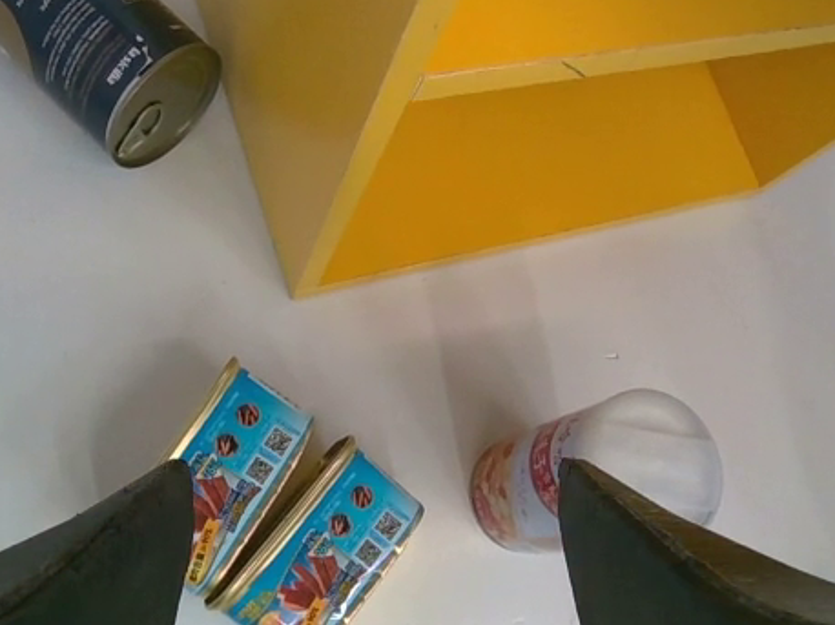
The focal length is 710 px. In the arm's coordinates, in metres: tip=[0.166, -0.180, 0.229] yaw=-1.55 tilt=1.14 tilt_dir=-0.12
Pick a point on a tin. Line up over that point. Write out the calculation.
Tin: pixel (299, 591)
Going straight down, the gripper lands at: (269, 528)
Error right in the picture ≈ 0.013 m
Error up in the picture ≈ -0.026 m
Picture right, in the arm's axes = (cos(yaw), sin(yaw)) = (cos(-1.55), sin(-1.55)) = (0.021, -1.000)
Picture up, in the arm's axes = (-sin(yaw), cos(yaw)) = (1.000, 0.021)
Move = error right × picture right + error up × picture up = 0.013 × (0.021, -1.000) + (-0.026) × (1.000, 0.021) = (-0.026, -0.014) m
Goal = tip + move = (0.166, -0.180) + (-0.026, -0.014) = (0.140, -0.194) m
Length of the move = √((-0.026)² + (-0.014)²) = 0.030 m
Lined up before moving (within 0.02 m)? 0.030 ≥ 0.02, so no
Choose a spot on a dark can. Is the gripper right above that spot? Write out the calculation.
Dark can: pixel (77, 19)
Going straight down, the gripper lands at: (269, 528)
Error right in the picture ≈ -0.095 m
Error up in the picture ≈ 0.223 m
Picture right, in the arm's axes = (cos(yaw), sin(yaw)) = (cos(-1.55), sin(-1.55)) = (0.021, -1.000)
Picture up, in the arm's axes = (-sin(yaw), cos(yaw)) = (1.000, 0.021)
Move = error right × picture right + error up × picture up = -0.095 × (0.021, -1.000) + 0.223 × (1.000, 0.021) = (0.221, 0.100) m
Goal = tip + move = (0.166, -0.180) + (0.221, 0.100) = (0.387, -0.080) m
Length of the move = √(0.221² + 0.100²) = 0.243 m
Lined up (within 0.02 m)? 0.243 ≥ 0.02, so no
